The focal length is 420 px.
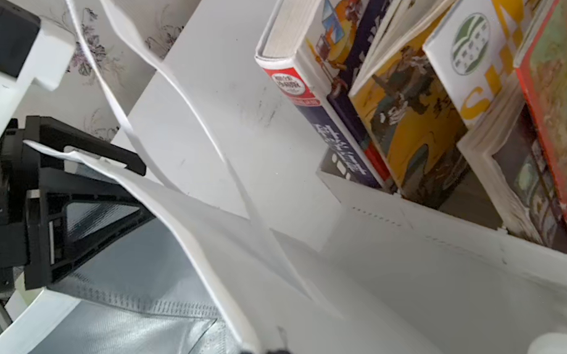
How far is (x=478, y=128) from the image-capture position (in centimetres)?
24.1

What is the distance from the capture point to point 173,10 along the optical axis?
2.534 feet

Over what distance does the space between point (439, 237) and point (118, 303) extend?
0.922ft

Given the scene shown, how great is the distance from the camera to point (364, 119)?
0.853ft

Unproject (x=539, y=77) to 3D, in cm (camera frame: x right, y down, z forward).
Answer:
(13.5, -5.0, 22.5)

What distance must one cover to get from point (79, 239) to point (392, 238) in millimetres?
303

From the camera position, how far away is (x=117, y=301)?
0.296 metres

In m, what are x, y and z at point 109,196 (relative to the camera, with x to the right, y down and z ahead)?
(-0.106, 0.010, 0.247)

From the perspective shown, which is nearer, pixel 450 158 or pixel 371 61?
pixel 371 61

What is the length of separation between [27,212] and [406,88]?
0.238 metres

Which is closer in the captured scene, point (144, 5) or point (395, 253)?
point (395, 253)

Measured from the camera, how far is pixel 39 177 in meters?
0.221

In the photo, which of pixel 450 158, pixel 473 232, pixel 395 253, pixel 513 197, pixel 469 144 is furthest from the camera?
pixel 395 253

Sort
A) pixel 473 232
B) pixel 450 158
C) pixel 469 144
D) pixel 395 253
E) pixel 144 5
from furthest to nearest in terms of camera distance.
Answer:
pixel 144 5 → pixel 395 253 → pixel 450 158 → pixel 473 232 → pixel 469 144

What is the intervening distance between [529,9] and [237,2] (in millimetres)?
561

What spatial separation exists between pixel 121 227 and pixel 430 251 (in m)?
0.293

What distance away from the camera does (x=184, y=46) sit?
0.729 meters

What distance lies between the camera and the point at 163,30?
30.33 inches

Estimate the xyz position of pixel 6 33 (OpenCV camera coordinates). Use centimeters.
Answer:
(-14.4, -7.0, 20.1)

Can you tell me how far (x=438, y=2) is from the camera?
23.8cm

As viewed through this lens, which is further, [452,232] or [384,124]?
[452,232]

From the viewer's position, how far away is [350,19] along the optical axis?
28.5 cm
